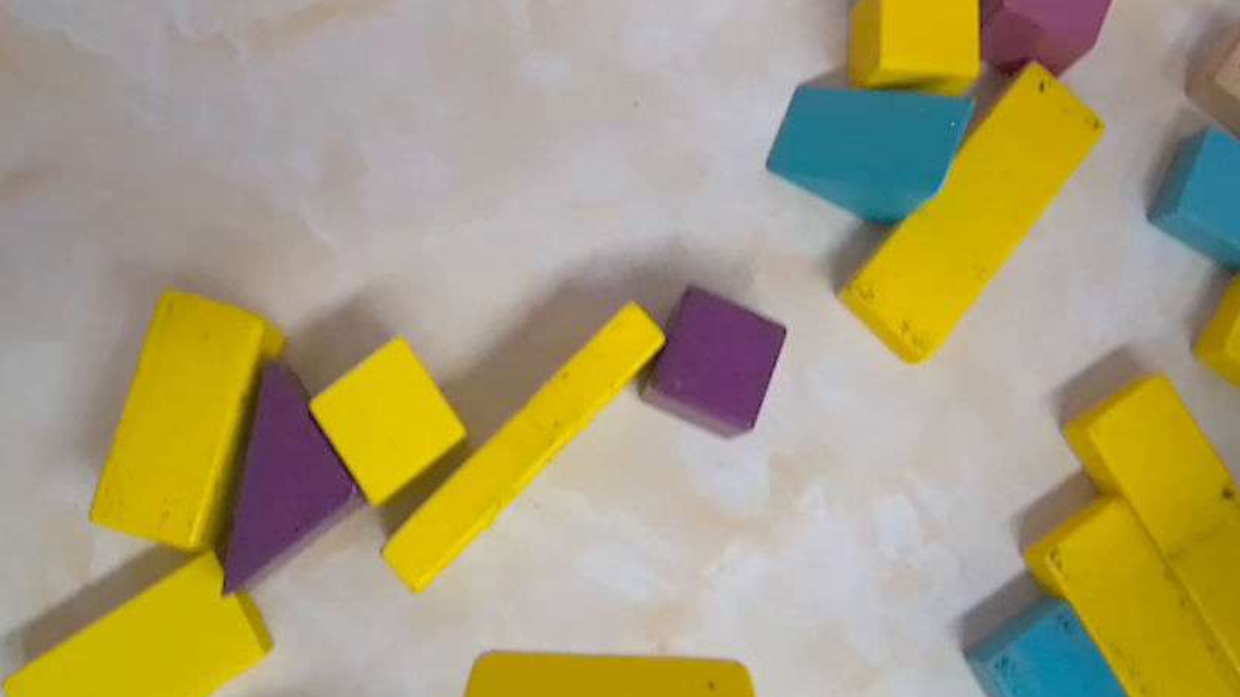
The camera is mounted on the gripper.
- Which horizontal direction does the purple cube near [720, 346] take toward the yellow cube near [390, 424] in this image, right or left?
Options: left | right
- left
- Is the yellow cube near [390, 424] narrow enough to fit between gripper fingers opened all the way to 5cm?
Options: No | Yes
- Yes
